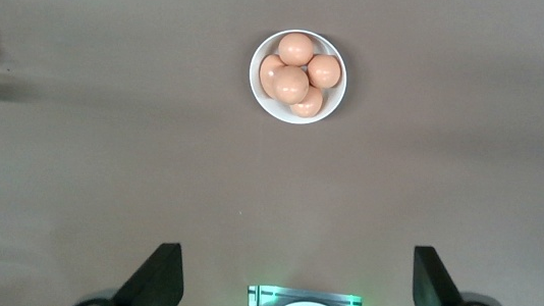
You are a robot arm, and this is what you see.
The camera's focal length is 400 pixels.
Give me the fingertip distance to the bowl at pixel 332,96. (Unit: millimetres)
About 345 mm straight-line.
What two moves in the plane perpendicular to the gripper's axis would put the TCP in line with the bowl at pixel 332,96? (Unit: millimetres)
You'd move 20 mm right and 38 mm up.
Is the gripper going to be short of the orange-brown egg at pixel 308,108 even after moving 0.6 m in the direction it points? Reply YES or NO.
NO
